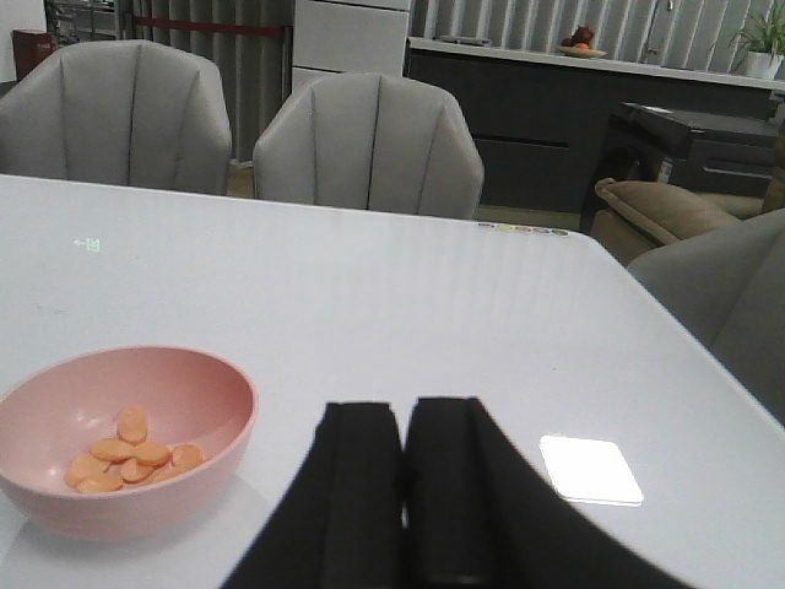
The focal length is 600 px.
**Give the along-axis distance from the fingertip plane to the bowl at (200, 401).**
About 24.1 centimetres.

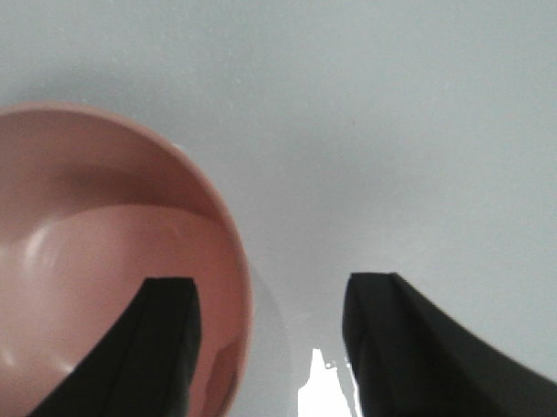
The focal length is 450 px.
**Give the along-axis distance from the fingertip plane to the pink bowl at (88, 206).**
About 7.2 centimetres.

